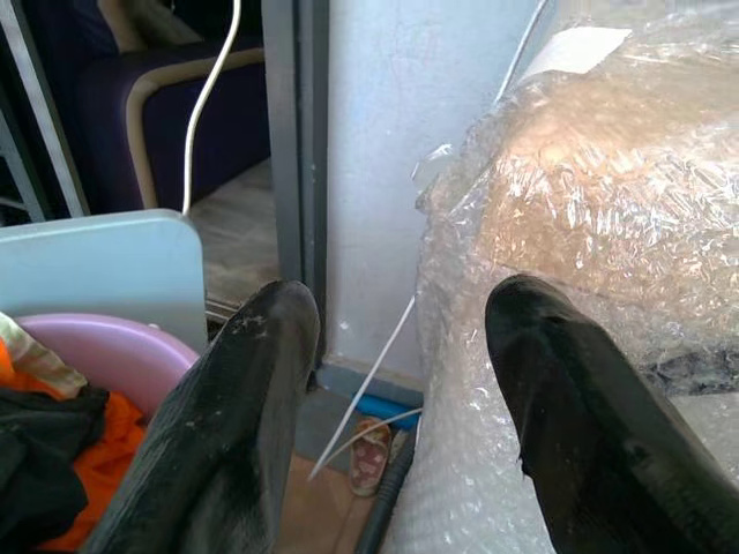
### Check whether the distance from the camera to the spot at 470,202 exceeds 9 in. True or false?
False

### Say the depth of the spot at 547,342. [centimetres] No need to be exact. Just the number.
8

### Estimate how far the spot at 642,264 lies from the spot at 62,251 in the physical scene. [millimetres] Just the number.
470

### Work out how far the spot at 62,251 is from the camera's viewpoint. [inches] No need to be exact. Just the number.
17

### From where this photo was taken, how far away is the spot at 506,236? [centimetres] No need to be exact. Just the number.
18

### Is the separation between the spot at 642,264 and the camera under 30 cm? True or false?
True

